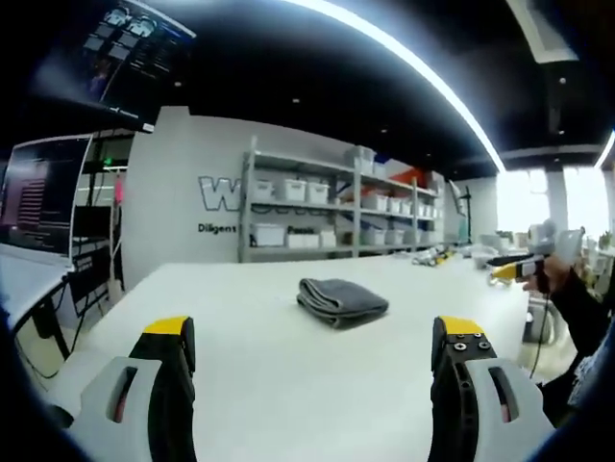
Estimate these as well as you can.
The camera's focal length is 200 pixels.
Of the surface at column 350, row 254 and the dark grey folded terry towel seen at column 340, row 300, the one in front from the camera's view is the dark grey folded terry towel seen at column 340, row 300.
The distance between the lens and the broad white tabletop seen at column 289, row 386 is 0.22 m.
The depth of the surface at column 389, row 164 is 4.25 m.
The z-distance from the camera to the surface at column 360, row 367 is 0.26 m.
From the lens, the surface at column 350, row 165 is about 3.09 m away.
